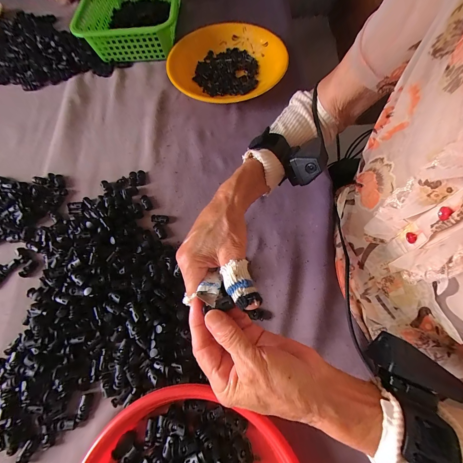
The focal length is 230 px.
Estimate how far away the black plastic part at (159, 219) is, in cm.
38.0
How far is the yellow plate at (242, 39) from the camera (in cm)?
48.4
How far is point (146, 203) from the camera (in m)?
0.39
